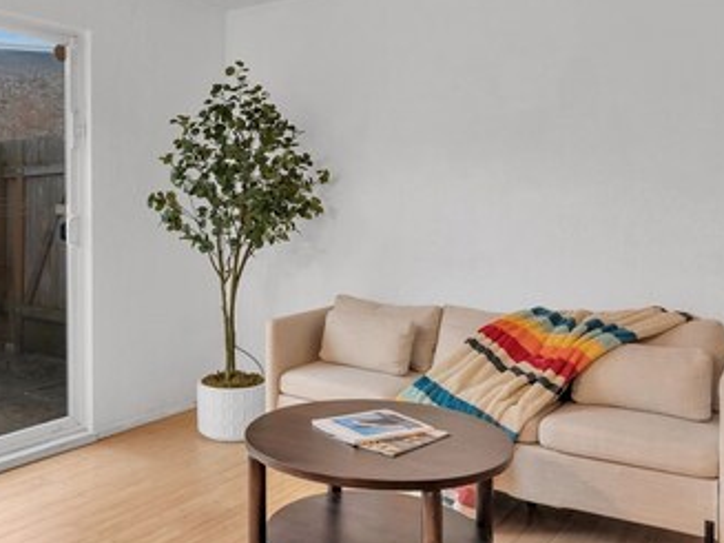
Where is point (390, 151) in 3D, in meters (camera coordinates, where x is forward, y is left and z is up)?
(4.16, -0.14, 0.65)

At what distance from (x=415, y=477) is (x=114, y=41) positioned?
2.97 meters

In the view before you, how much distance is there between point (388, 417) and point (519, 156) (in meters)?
1.74

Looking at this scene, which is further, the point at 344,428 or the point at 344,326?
the point at 344,326

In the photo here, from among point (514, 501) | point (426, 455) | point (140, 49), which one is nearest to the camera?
point (426, 455)

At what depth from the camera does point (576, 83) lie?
366cm

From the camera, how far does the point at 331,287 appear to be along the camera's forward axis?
4380mm

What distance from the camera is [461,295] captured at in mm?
3993

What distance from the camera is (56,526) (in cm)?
288

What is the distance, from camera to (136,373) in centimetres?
417

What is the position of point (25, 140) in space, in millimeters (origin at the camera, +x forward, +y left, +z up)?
(3629, 1711, 663)

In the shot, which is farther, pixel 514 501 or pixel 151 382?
pixel 151 382

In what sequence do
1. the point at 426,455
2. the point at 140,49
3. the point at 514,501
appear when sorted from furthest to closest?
the point at 140,49 → the point at 514,501 → the point at 426,455

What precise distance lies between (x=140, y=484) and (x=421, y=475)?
68.6 inches

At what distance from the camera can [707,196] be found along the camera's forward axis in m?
3.43

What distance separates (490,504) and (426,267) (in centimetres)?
169

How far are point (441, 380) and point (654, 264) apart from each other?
1.09 m

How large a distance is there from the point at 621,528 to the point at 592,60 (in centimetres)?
202

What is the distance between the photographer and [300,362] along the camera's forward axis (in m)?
3.85

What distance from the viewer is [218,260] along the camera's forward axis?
4.32m

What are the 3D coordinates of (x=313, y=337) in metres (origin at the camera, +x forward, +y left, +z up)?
(3.94, 0.26, -0.34)

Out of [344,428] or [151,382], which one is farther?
[151,382]

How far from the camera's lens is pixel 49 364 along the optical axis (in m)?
3.85
